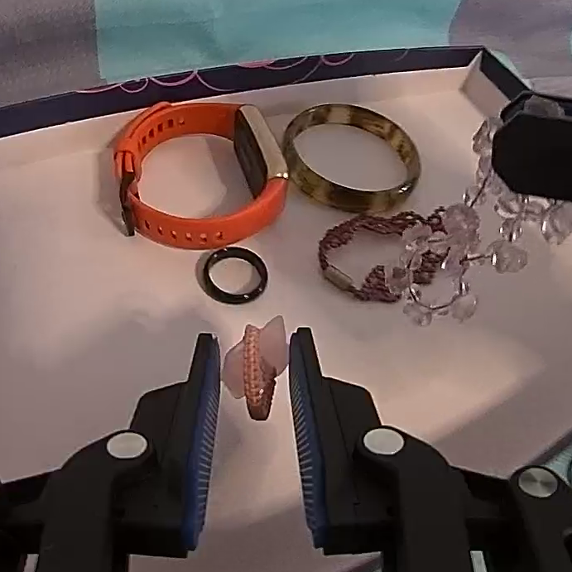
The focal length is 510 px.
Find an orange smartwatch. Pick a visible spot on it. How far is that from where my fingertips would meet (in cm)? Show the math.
Where the fingertips would meet: pixel (249, 350), depth ≈ 13.1 cm
Orange smartwatch: pixel (161, 122), depth ≈ 20.4 cm
Ahead = object depth - fingertip depth = 20.4 - 13.1 = 7.3 cm
Right of the fingertips ≈ -3.6 cm
Down from the fingertips ≈ -7.3 cm
Distance = √(ahead² + right² + down²) = √(7.3² + (-3.6)² + (-7.3)²) = 10.9 cm
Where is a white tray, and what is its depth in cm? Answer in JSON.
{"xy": [36, 320], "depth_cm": 15.5}
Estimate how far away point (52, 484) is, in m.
0.067
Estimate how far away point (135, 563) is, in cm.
11.1
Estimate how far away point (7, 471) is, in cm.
12.2
